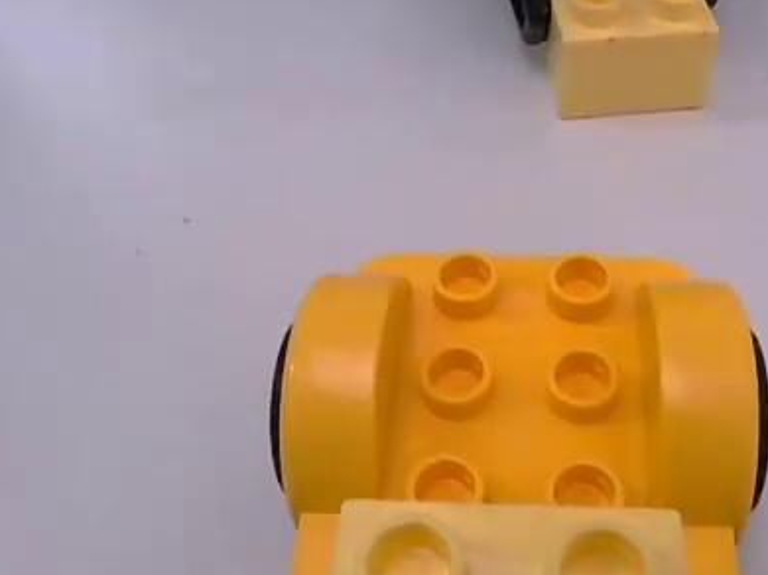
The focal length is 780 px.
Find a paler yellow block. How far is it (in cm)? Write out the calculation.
Location: (631, 16)
Opposite edges: (552, 32), (715, 22)
Span in the image = sqrt((715 - 552)^2 + (32 - 22)^2) = 163 px
Real span: about 3.3 cm
Distance = focal length * real span / span in the image = 780 * 3.3 / 163 = 15.8 cm
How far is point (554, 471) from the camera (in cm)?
8.9
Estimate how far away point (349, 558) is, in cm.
7.0
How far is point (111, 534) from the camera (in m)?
0.115
